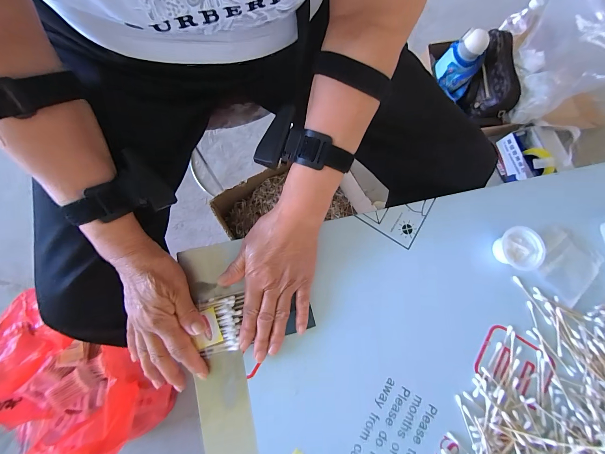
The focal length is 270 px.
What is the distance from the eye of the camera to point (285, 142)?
0.289m

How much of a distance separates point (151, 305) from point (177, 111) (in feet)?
0.832

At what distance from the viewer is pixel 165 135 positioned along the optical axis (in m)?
0.361

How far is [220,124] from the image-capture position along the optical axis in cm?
41.0

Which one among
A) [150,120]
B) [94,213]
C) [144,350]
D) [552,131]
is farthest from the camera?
[552,131]

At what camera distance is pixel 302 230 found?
29.4cm

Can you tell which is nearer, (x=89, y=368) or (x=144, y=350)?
(x=144, y=350)

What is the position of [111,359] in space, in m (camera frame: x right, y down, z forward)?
(-0.341, 0.236, 0.482)

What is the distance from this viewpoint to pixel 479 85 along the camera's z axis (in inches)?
31.67

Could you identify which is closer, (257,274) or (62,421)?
(257,274)

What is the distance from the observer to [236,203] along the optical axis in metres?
0.754

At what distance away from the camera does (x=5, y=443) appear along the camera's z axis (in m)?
0.683

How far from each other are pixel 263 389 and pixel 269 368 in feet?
0.078

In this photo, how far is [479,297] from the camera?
0.347m

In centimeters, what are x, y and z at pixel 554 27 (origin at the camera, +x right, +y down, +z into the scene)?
(71.3, -56.6, 75.6)

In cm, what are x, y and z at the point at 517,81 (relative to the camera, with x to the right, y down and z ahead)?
(61.8, -41.7, 76.8)

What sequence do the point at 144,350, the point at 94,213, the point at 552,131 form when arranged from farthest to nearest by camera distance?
the point at 552,131, the point at 144,350, the point at 94,213

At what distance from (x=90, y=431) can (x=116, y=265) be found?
48.0cm

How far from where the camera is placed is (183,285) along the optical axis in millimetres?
293

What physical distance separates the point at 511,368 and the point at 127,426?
59.7cm

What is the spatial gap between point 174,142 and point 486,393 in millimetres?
502

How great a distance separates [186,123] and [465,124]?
38.7 cm

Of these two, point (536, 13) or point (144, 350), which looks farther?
point (536, 13)
